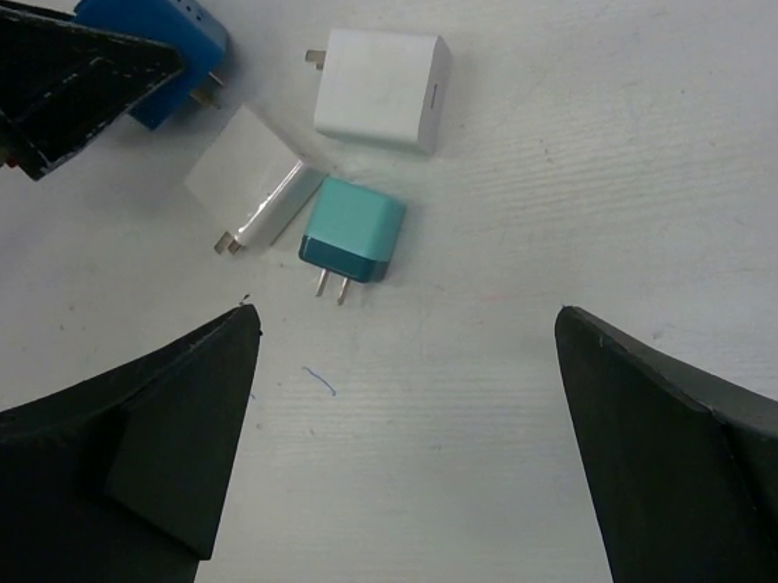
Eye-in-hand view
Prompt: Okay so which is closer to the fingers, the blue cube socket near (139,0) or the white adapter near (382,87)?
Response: The white adapter.

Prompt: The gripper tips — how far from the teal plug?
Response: 12.6 centimeters.

